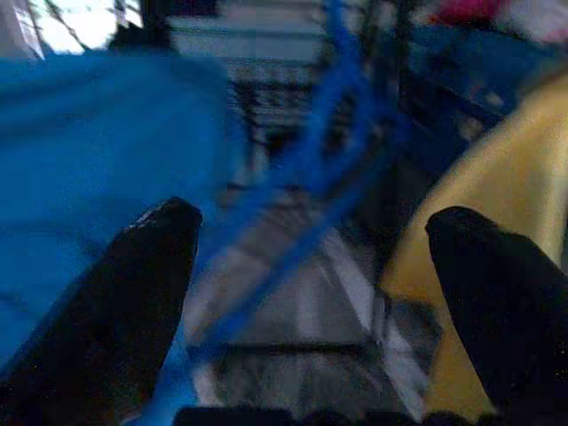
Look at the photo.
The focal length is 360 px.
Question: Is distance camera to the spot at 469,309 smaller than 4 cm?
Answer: No.

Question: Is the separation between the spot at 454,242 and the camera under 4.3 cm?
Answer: No.

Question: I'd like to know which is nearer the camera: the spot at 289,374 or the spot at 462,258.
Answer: The spot at 462,258.

